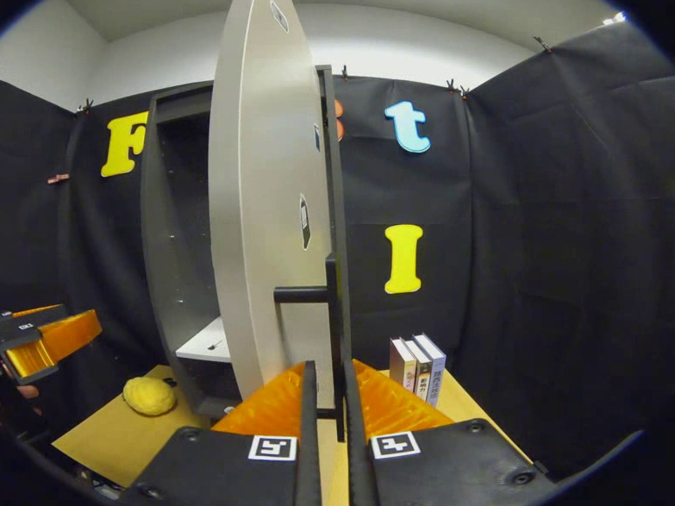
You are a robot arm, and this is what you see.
<question>Depth of point (240,421) from the viewer? Tell me briefly.</question>
<answer>Around 0.083 m.</answer>
<question>distance camera point (106,182)
Tell me briefly.</question>
<answer>0.764 m, roughly.</answer>
<question>Point (476,221) vs point (251,327), which is nearer the lens? Tell me briefly.</question>
<answer>I'd say point (251,327).</answer>
